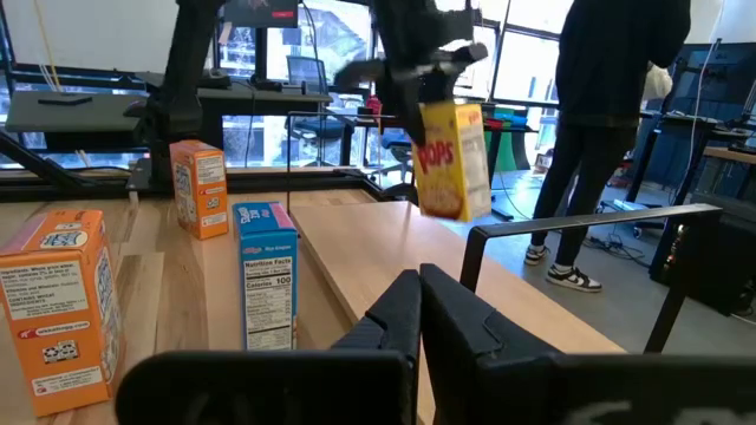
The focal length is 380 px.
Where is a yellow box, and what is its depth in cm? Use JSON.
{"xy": [450, 159], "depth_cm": 40.2}
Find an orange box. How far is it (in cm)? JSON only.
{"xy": [197, 164], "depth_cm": 49.3}
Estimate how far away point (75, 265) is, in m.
0.235
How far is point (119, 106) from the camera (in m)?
1.121
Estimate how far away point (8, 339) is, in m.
0.322
